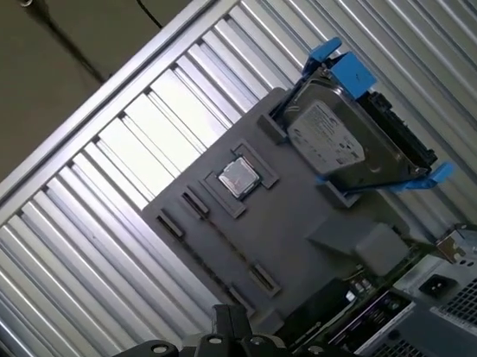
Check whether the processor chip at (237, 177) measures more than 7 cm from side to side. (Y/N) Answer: N
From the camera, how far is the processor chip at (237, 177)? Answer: 35.7 cm
